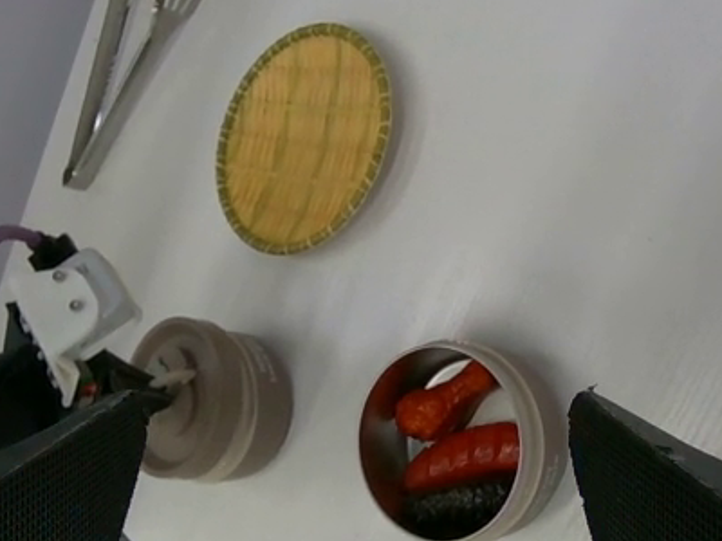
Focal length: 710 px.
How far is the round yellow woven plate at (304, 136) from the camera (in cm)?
53.0
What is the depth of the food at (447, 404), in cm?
42.3
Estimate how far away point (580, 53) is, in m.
0.42
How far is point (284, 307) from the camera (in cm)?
55.1
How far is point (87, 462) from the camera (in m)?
0.12
